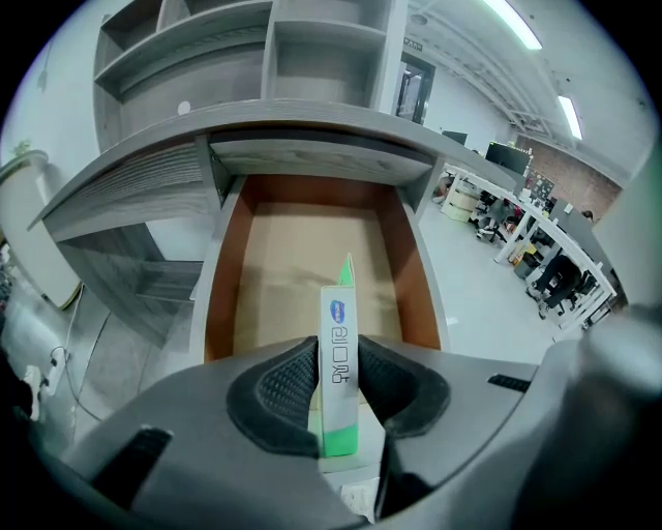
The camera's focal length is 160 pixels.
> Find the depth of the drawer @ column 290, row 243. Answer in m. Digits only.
0.186
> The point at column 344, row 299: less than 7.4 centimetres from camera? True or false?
False
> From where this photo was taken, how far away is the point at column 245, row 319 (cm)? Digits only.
14.1
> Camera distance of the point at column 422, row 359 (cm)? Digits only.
6.3
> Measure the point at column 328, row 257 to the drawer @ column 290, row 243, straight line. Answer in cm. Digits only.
5.0
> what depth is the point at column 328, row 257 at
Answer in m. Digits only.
0.185
